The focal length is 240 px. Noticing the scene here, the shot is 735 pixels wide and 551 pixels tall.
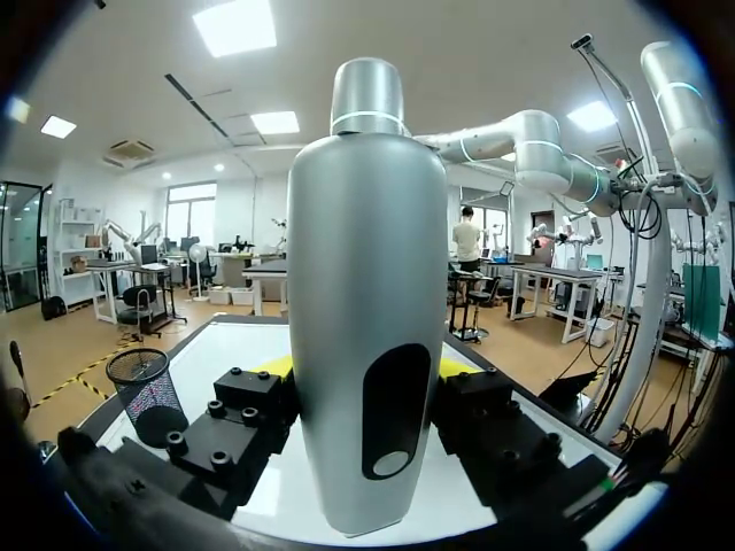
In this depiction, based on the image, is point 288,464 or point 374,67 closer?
point 288,464

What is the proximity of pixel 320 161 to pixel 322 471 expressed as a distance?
123 mm

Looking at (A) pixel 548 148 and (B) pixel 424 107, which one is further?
(B) pixel 424 107

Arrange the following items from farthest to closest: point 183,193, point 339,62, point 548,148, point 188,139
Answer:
point 183,193 → point 188,139 → point 339,62 → point 548,148

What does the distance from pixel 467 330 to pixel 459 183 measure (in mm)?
3366

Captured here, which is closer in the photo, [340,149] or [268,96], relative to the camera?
[340,149]

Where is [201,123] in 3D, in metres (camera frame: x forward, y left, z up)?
(2.269, 2.230, 1.956)

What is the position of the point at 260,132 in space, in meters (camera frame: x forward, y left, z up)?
(2.936, 1.576, 2.005)

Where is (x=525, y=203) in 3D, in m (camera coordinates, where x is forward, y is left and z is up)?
(4.843, -3.851, 1.565)

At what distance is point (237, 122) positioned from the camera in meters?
2.493

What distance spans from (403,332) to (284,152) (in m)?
4.399

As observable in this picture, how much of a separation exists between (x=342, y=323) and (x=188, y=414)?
1.050 ft

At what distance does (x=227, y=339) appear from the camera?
482mm

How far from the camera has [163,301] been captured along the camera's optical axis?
93.27 inches

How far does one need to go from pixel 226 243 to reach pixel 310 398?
5.445m

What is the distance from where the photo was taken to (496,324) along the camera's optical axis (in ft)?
9.276

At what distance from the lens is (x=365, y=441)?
2.81 inches

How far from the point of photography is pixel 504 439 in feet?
0.160

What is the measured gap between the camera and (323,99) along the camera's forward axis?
7.450 ft

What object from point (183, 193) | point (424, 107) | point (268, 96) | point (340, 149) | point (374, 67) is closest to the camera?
point (340, 149)

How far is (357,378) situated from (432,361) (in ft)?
0.087

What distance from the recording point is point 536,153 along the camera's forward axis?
38.0 cm

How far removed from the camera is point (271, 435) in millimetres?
65
